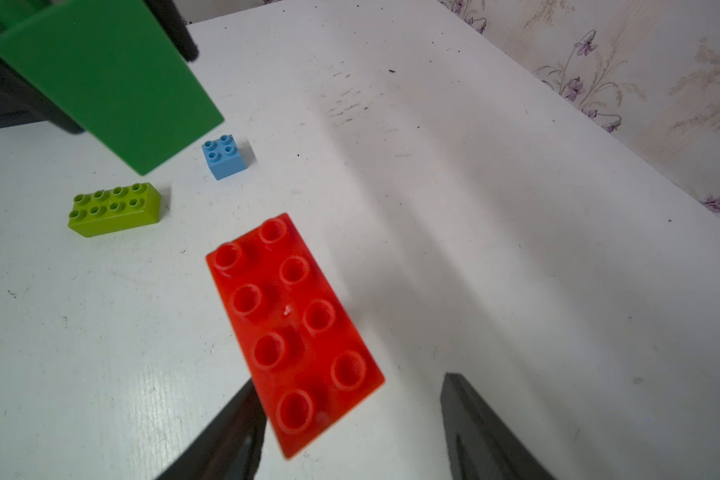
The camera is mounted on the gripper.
If someone named the wrong side of the lime oblong brick at (114, 209) for the red eight-stud brick at (291, 321) from the camera's view, which side would a correction say: right or left? Answer in JSON.
=> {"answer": "right"}
Moving the small blue brick at (223, 156) which way, left or right, would make it more off-centre in the picture? Answer in JSON.
=> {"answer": "left"}
Consider two claims. First: the dark green brick at (104, 77) is farther from the lens than the small blue brick at (223, 156). Second: the small blue brick at (223, 156) is farther from the lens than the dark green brick at (104, 77). Which one is correct, the first claim or the second claim? Answer in JSON.
=> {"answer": "the second claim"}
Suppose the lime oblong brick at (114, 209) and the red eight-stud brick at (291, 321) swapped positions. From the camera's view, which side of the red eight-stud brick at (291, 321) would the lime oblong brick at (114, 209) sit on, left or right? Answer in JSON.
=> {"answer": "right"}
Suppose a toy car drives from the small blue brick at (223, 156) straight to the photo's right side. Does it have to cross the middle of the photo? Answer in JSON.
=> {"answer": "yes"}
